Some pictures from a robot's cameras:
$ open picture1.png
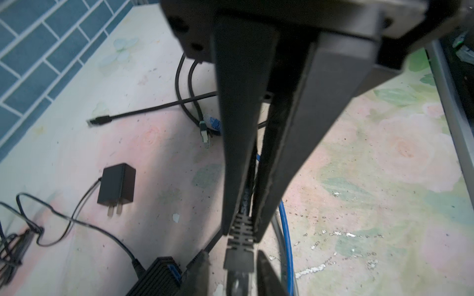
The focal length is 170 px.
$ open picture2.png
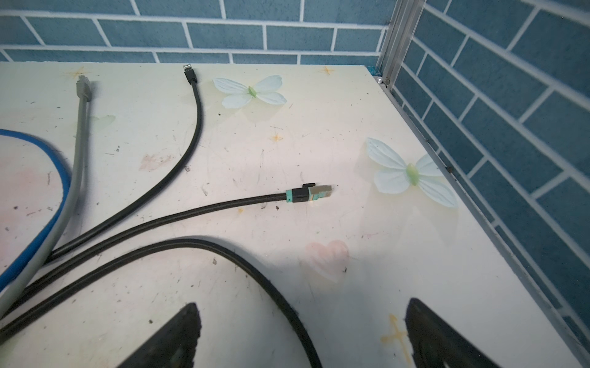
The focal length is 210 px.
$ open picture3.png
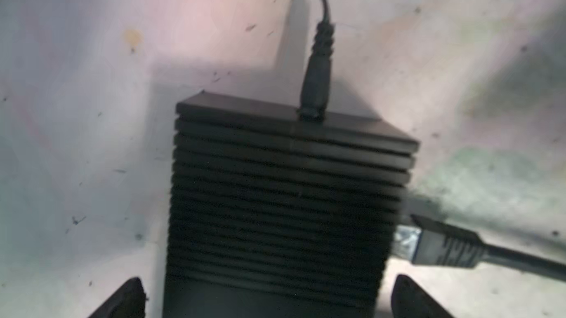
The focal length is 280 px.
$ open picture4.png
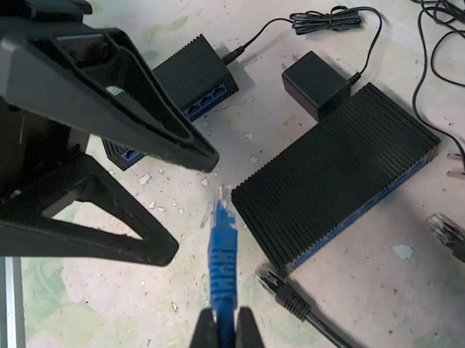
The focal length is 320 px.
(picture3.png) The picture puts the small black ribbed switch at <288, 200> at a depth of 3.1 inches.
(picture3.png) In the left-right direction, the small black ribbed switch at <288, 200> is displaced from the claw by 0.3 inches right.
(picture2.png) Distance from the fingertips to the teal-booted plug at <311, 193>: 4.4 inches.
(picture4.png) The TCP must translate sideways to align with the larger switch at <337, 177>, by 3.3 inches right.
